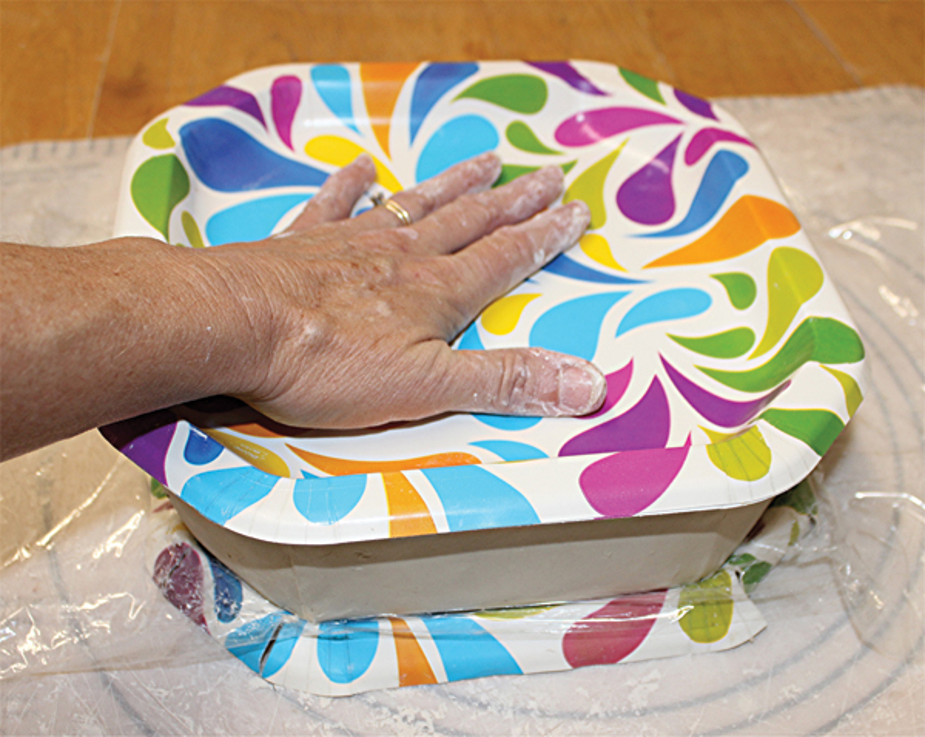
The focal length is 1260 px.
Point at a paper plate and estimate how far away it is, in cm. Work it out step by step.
Position in the image: (612, 302)
Edge pixels: (119, 228), (859, 346)
Size in pixels = √((859 - 119)² + (346 - 228)²) = 749 px
Actual size ≈ 25.5 cm
Depth = focal length · actual size / size in pixels = 1260 · 25.5 / 749 = 42.9 cm
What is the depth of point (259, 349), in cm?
35.6
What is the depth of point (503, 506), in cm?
34.3
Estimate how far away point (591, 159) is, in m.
0.489
